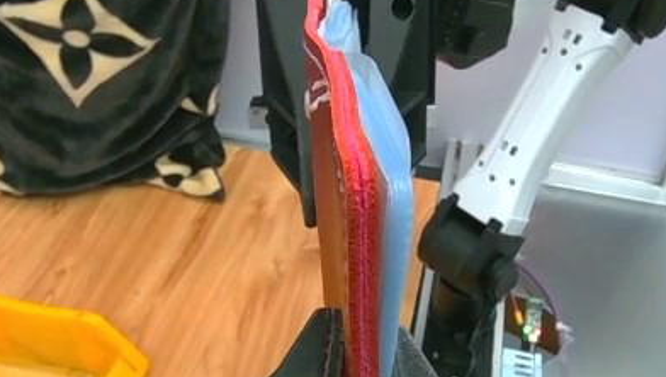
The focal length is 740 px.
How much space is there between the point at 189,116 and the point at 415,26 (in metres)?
0.66

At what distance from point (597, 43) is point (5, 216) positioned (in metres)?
0.65

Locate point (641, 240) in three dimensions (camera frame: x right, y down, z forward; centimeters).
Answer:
(37.0, 6.2, 85.6)

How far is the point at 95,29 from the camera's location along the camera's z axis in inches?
28.88

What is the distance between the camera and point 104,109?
31.10 inches

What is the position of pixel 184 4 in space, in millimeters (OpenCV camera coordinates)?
(-150, -187, 772)

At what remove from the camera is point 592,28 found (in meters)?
0.58

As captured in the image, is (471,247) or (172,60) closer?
(471,247)

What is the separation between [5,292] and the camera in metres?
0.75

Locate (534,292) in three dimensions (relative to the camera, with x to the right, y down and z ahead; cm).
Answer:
(21.8, 11.3, 77.8)

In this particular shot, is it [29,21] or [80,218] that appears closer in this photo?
[29,21]

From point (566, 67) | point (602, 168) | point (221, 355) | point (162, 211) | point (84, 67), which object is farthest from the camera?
point (602, 168)

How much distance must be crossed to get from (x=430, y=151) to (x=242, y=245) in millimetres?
316

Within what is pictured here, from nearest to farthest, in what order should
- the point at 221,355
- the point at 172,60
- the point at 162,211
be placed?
the point at 221,355 → the point at 172,60 → the point at 162,211

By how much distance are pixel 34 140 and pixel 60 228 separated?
0.10m

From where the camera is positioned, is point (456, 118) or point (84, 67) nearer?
point (84, 67)

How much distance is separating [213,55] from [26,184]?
25.5 centimetres

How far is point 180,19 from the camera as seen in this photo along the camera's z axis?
0.78 meters

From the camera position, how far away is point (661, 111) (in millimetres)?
884

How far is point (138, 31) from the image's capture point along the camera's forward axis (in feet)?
2.47

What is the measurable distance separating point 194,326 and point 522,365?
0.33 metres

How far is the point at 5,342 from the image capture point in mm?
665

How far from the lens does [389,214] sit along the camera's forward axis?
91 mm
